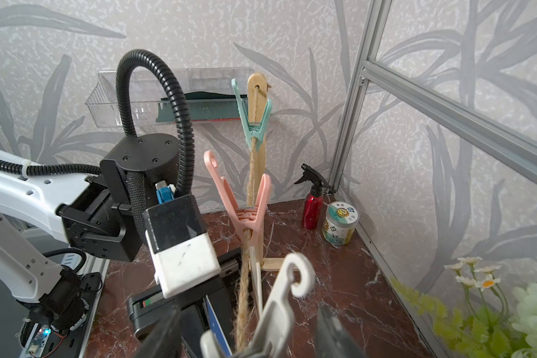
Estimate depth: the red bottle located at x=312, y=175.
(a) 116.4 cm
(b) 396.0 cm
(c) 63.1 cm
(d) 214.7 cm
(c) 63.1 cm

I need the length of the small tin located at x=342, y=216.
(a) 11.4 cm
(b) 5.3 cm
(a) 11.4 cm

